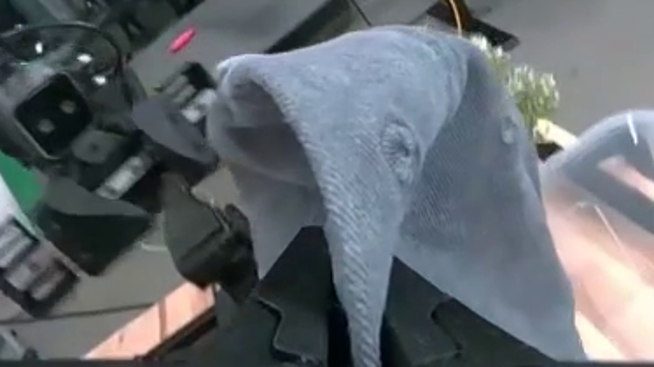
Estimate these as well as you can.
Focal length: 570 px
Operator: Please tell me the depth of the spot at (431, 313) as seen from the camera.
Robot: Approx. 72 millimetres
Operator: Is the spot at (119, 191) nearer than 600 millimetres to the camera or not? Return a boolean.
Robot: True
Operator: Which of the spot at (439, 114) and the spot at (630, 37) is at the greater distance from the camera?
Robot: The spot at (630, 37)
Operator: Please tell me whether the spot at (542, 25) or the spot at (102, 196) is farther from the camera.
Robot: The spot at (542, 25)
